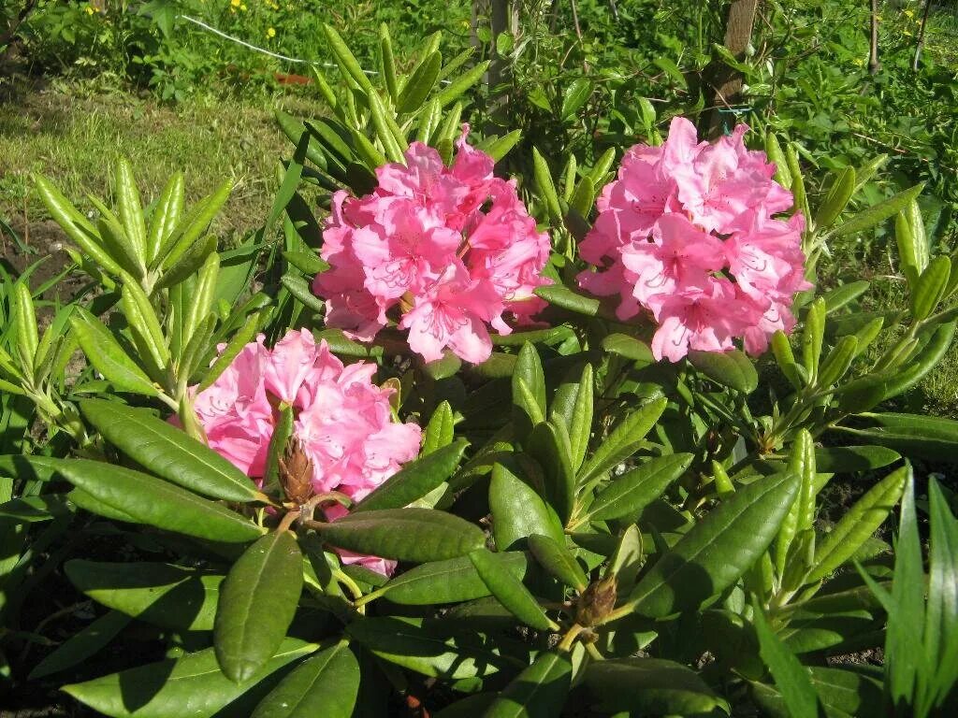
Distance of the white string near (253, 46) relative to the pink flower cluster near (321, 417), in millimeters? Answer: 2656 mm.
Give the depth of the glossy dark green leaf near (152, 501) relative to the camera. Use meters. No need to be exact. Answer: 0.79 m.
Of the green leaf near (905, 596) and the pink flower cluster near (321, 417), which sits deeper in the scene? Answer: The pink flower cluster.
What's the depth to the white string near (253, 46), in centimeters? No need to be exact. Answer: 345 cm.
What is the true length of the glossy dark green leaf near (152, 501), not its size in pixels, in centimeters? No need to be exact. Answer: 13 cm.
